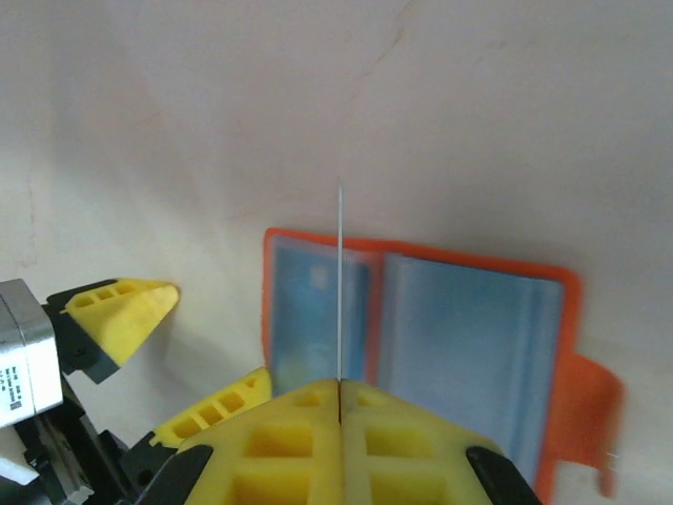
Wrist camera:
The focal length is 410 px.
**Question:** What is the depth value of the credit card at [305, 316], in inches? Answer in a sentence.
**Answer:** The credit card at [305, 316] lies at roughly 8.1 inches from the camera.

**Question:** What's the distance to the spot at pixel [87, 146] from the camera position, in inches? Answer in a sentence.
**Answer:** From the viewpoint of this photo, the spot at pixel [87, 146] is 12.5 inches away.

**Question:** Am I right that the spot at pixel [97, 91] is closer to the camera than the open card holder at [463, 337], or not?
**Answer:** no

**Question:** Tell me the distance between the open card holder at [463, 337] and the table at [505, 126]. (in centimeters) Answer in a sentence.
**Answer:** The table at [505, 126] lies at a distance from the open card holder at [463, 337] of about 8.3 centimeters.

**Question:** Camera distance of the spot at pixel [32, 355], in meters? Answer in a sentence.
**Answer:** The spot at pixel [32, 355] has a depth from the camera of 0.152 meters.

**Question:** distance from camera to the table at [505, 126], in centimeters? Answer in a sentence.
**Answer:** In this image, the depth of the table at [505, 126] is roughly 15.3 centimeters.

